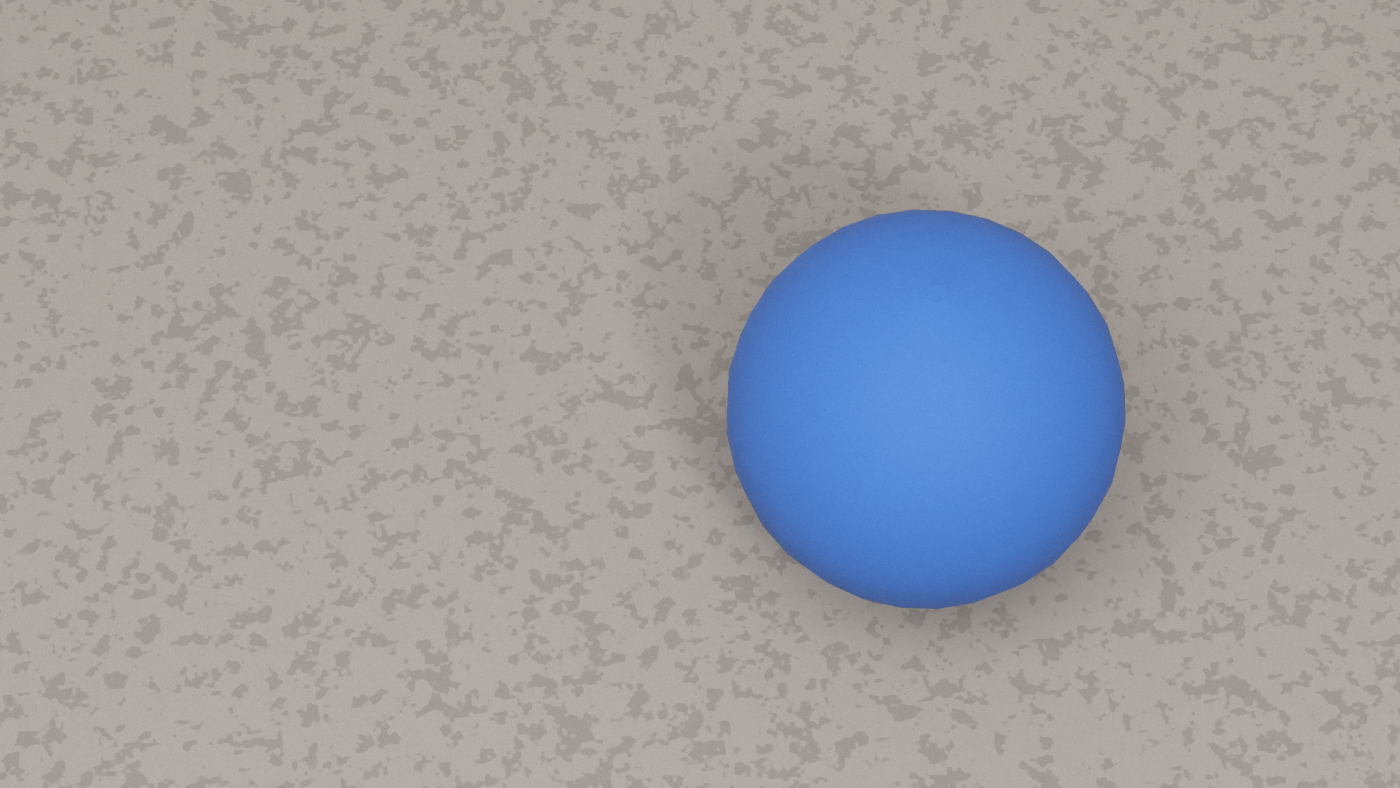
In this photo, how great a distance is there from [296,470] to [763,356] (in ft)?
0.27

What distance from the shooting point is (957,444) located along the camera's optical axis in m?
0.52

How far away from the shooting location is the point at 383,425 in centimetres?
57.5

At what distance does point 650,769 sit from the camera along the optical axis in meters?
0.54

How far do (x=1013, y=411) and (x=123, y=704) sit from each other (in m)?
0.14

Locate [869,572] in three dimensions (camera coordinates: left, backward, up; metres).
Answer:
(-0.023, -0.529, -0.025)

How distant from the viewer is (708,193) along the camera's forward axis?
0.60m

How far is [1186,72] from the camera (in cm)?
61.4

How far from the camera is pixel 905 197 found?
59.9 cm

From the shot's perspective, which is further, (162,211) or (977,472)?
(162,211)

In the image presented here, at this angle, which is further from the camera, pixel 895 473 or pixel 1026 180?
pixel 1026 180

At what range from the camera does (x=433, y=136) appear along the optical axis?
606 mm

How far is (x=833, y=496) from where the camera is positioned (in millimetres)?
521

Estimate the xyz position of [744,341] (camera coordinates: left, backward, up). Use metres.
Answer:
(-0.006, -0.536, 0.007)

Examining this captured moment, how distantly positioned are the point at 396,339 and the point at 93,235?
0.05 m
